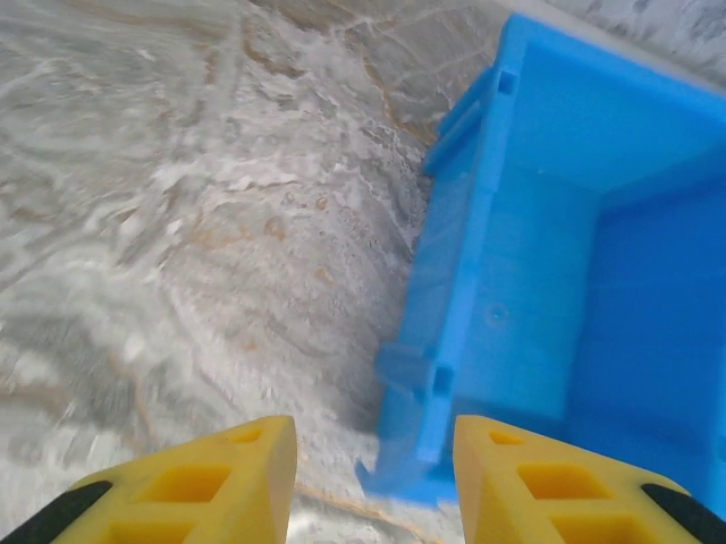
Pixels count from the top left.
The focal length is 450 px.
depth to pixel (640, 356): 26cm
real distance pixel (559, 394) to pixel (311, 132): 25cm
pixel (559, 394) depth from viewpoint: 31cm
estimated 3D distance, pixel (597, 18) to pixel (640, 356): 28cm
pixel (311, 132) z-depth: 30cm
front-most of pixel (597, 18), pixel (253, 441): pixel (253, 441)
